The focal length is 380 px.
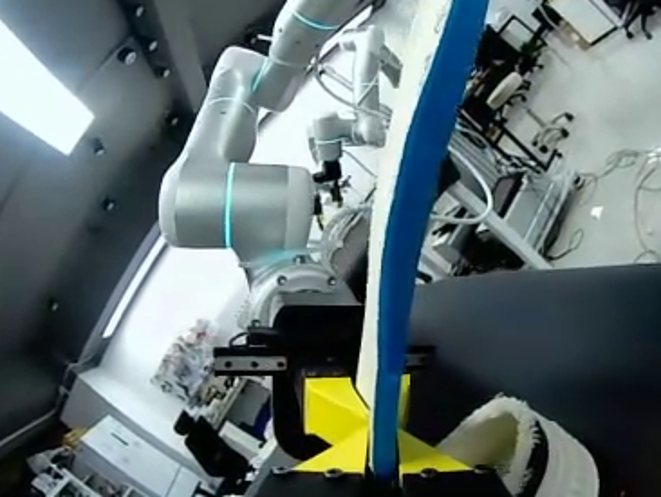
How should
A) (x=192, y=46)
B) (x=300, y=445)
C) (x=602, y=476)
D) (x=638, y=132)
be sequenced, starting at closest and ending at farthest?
(x=602, y=476) → (x=300, y=445) → (x=638, y=132) → (x=192, y=46)

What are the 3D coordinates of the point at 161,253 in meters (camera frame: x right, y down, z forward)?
(-2.133, 0.016, 4.494)

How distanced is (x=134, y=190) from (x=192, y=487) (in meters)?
3.445

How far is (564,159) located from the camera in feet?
6.666

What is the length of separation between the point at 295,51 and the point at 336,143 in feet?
2.982

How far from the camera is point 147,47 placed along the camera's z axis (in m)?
2.822

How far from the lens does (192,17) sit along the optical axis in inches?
119.35

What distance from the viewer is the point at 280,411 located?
0.237 meters

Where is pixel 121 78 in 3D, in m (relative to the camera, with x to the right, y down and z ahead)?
(-1.969, -1.613, 2.921)

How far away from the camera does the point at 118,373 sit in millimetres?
4290

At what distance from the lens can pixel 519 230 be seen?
1.561m

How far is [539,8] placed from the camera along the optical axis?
4008 mm

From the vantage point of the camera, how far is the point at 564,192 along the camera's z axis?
1651 mm

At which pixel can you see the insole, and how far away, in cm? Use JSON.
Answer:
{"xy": [419, 199], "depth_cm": 7.0}

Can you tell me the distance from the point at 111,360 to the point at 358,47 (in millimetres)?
4747

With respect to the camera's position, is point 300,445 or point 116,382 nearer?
point 300,445

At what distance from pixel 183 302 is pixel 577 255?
4308 millimetres

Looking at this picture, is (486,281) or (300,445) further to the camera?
(486,281)
